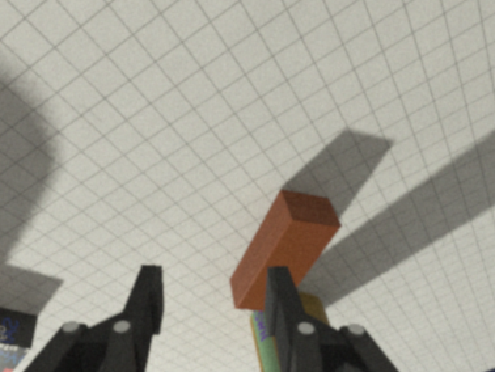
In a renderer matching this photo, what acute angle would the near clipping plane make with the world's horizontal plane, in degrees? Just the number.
42
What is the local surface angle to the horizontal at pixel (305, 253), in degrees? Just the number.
0
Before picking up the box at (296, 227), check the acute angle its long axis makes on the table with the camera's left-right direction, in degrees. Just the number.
68
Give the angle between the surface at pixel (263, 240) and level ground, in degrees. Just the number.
90
